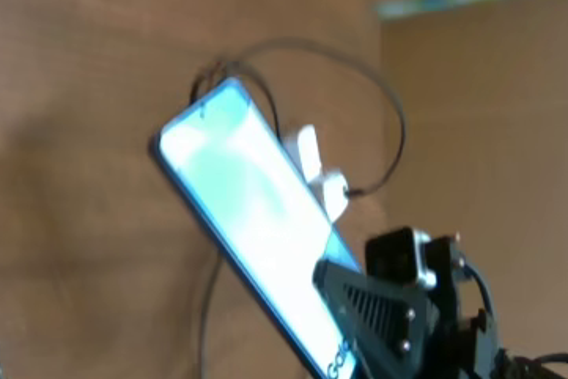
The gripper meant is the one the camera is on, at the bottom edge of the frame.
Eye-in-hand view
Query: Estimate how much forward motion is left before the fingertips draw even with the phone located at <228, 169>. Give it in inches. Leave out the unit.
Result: 6.3
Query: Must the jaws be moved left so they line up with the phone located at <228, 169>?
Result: Yes
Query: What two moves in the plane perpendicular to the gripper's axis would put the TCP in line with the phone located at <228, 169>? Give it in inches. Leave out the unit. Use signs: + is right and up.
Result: [-0.5, -1.1]
